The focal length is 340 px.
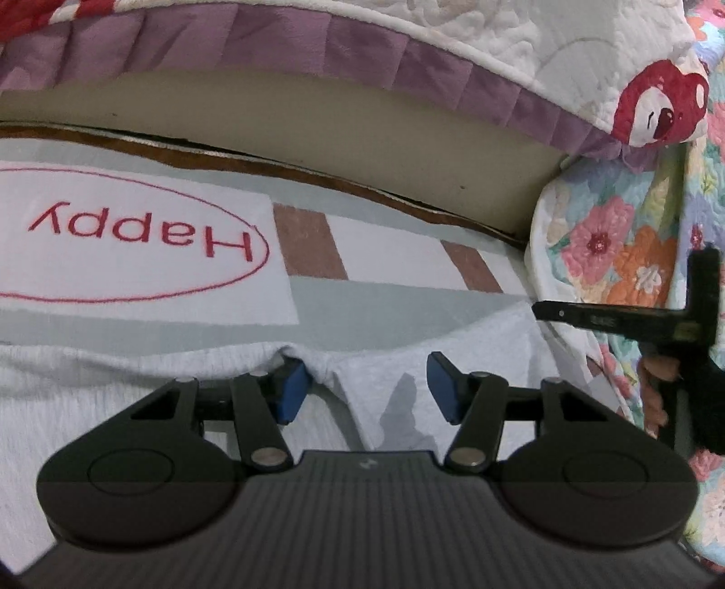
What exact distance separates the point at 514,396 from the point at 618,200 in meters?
0.483

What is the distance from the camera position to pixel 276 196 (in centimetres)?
24.1

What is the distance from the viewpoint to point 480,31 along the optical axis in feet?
0.641

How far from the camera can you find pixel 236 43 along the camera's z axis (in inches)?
6.13

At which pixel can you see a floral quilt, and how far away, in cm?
(607,245), 43.4 cm

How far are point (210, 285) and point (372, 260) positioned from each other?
0.126 m

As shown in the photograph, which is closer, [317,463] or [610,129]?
[317,463]

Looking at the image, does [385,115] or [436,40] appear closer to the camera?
[436,40]

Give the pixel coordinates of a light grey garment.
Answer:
(135,390)

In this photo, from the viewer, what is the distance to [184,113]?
0.182 meters

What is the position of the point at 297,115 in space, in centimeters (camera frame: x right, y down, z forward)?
(-4.8, -12.5, 22.4)

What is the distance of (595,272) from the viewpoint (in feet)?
1.473

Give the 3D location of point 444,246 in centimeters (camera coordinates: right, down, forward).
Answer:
(8.2, -4.1, 33.6)

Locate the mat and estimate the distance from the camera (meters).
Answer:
(390, 294), 0.243 meters

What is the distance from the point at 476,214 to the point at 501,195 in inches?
1.57

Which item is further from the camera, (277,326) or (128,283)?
(277,326)

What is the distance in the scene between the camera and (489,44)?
0.206m

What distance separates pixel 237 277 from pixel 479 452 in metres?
0.157

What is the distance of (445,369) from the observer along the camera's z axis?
0.397 ft

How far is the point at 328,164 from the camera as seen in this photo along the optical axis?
0.277 metres
